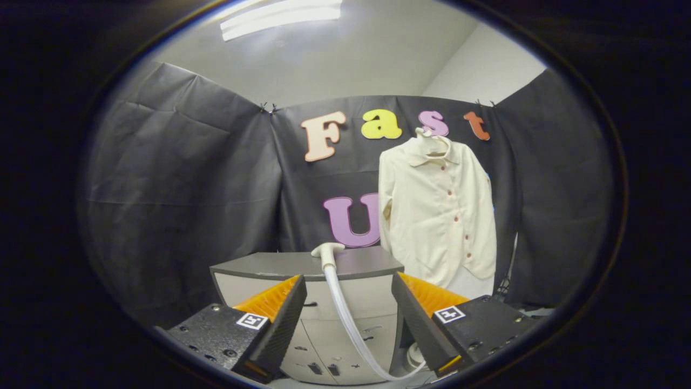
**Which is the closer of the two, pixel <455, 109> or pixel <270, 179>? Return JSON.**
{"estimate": "pixel <270, 179>"}

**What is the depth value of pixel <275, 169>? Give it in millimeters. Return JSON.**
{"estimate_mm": 802}

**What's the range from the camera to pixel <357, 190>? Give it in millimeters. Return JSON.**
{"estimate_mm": 880}

